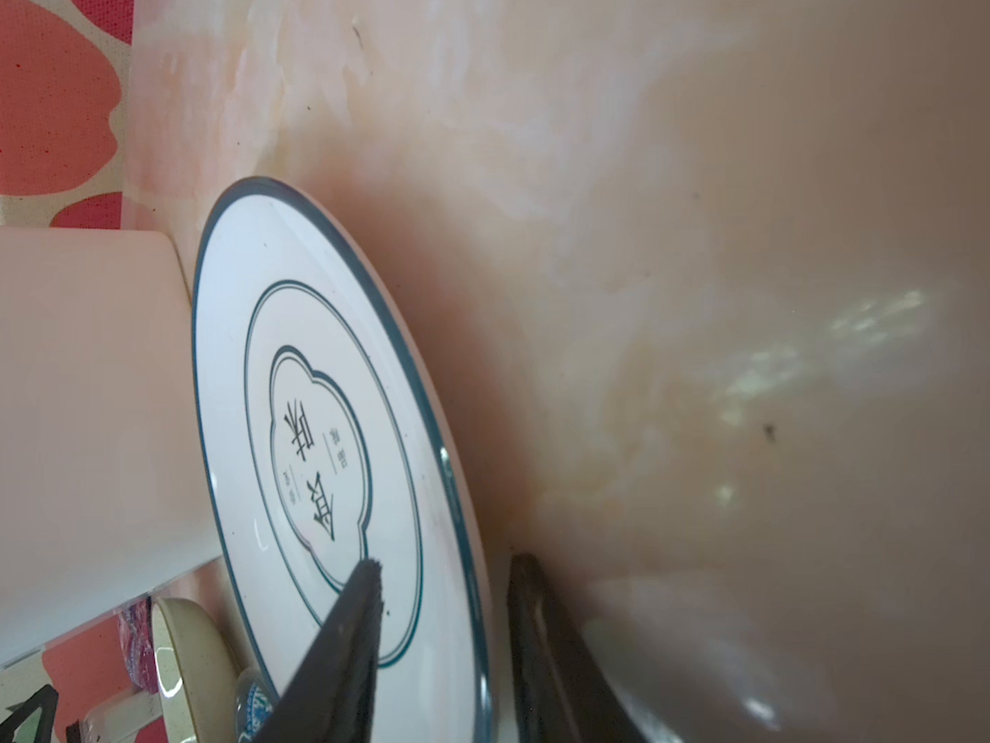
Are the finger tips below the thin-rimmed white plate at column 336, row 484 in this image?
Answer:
yes
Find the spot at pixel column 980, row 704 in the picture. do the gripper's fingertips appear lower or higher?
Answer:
higher
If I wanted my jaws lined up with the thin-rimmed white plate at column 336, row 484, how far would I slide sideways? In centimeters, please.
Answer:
3.2 cm to the left
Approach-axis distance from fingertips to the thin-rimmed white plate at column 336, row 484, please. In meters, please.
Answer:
0.043 m
